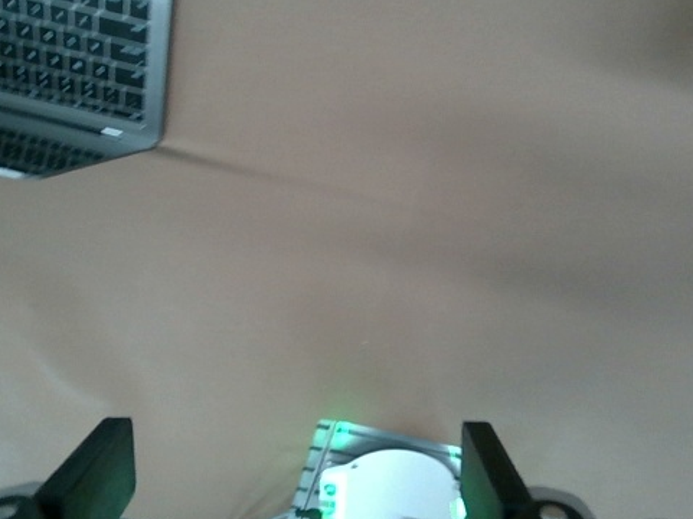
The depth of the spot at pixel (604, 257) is 52.7 cm.
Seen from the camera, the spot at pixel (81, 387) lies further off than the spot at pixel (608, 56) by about 21.0 cm.
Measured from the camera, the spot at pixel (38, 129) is 47.7 cm away.
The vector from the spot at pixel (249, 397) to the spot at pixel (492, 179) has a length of 36.1 cm.
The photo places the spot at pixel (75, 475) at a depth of 12.2 cm.
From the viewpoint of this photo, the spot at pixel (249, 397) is 64.0 cm away.
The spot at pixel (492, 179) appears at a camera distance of 49.1 cm.
